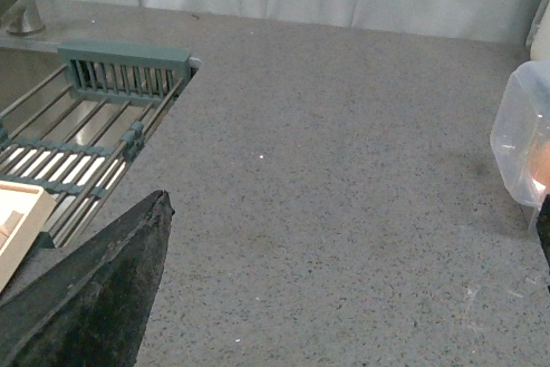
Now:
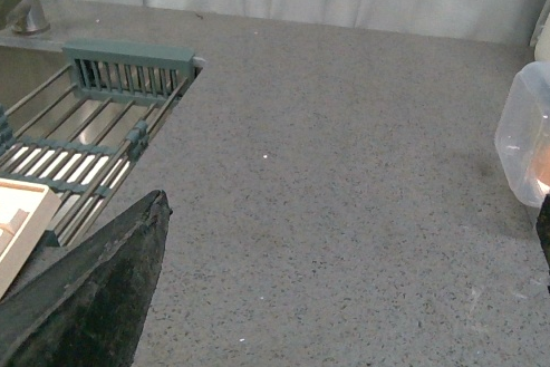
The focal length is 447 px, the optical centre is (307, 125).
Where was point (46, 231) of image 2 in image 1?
[41, 232]
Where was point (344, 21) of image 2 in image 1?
[340, 21]
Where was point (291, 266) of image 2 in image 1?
[287, 266]
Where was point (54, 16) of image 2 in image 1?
[49, 16]
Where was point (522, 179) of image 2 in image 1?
[517, 178]
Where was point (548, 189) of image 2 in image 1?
[543, 188]
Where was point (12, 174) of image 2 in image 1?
[7, 175]
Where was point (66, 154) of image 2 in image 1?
[62, 155]
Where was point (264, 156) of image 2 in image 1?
[260, 156]
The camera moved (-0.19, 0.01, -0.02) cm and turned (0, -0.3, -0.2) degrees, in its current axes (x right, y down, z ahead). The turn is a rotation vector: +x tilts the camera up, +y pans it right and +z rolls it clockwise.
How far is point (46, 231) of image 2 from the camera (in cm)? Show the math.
In image 1: (41, 232)
Lens distortion: small
Corrected for the turn = (41, 232) rotated by (0, 0.3, 0.2) degrees = (44, 231)
Disparity in x = 44 − 46 = -2 px, too small to triangulate
Estimated depth ≈ 34.9 cm
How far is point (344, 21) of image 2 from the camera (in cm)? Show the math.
In image 1: (340, 21)
Lens distortion: small
Corrected for the turn = (340, 21) rotated by (0, 0.3, 0.2) degrees = (343, 21)
Disparity in x = 343 − 344 = -1 px, too small to triangulate
Estimated depth ≈ 74.6 cm
